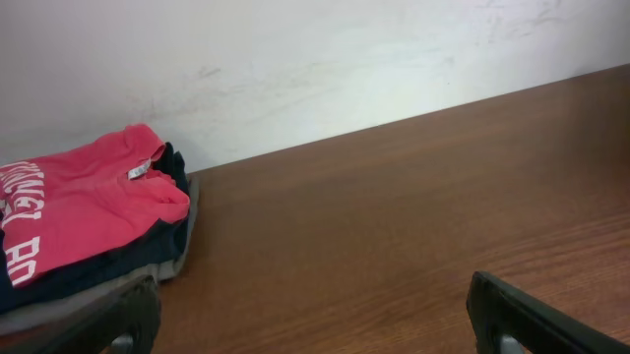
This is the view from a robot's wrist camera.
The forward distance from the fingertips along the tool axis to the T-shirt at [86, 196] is twenty-five centimetres.
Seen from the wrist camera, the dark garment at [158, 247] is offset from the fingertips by eighteen centimetres left.
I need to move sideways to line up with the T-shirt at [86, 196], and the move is twenty-seven centimetres left.
